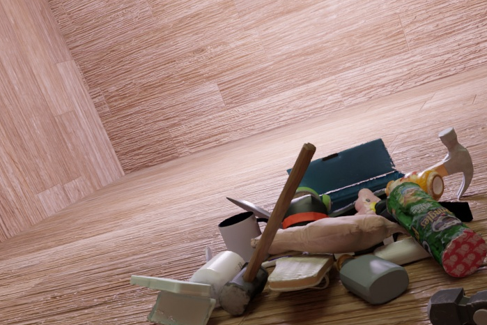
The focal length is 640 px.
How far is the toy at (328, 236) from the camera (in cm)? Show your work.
Endpoints: (271, 244), (404, 230)
Real span ≈ 24.0 cm
Span in pixels = √((404 − 271)² + (244 − 230)²) = 134 px
Distance from the camera = focal length × real span / span in pixels = 640 × 24.0 / 134 = 114.6 cm
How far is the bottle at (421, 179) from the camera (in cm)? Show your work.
Endpoints: (387, 184), (443, 190)
Real span ≈ 10.7 cm
Span in pixels = √((443 − 387)² + (190 − 184)²) = 56 px
Distance from the camera = focal length × real span / span in pixels = 640 × 10.7 / 56 = 122.3 cm
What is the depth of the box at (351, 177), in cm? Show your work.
Endpoints: (298, 187), (382, 141)
Real span ≈ 20.5 cm
Span in pixels = √((382 − 298)² + (187 − 141)²) = 96 px
Distance from the camera = focal length × real span / span in pixels = 640 × 20.5 / 96 = 136.7 cm
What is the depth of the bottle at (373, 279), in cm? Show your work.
Endpoints: (339, 278), (408, 278)
Real span ≈ 10.9 cm
Span in pixels = 408 − 339 = 69 px
Distance from the camera = focal length × real span / span in pixels = 640 × 10.9 / 69 = 101.1 cm
